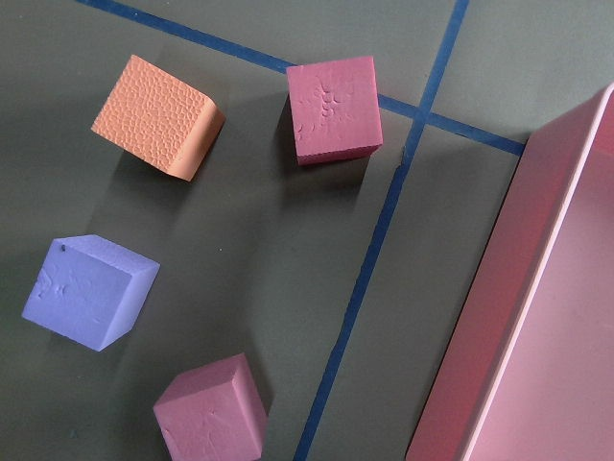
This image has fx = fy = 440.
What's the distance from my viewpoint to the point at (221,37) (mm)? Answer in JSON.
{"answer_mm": 358}
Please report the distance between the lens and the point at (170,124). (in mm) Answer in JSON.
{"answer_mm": 303}
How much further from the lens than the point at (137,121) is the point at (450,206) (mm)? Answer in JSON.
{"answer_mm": 61}
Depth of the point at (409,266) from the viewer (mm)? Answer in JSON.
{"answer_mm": 365}
